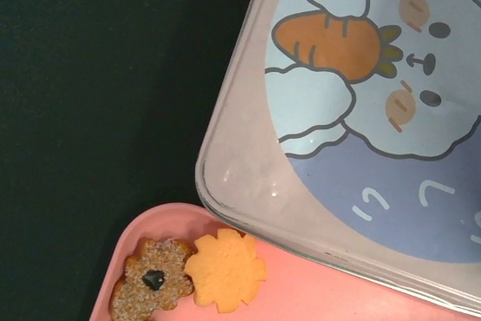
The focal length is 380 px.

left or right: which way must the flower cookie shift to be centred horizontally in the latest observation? right
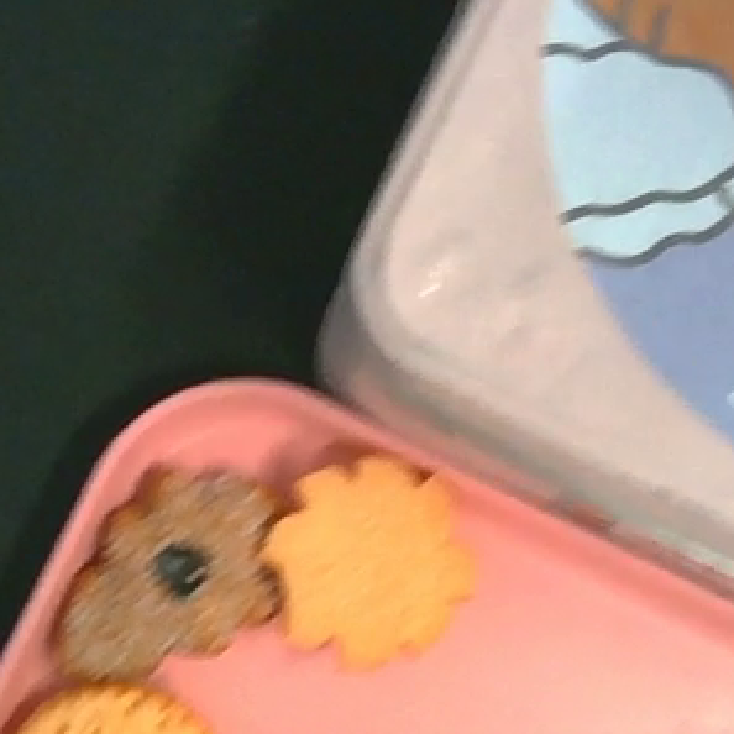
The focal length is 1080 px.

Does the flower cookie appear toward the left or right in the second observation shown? left
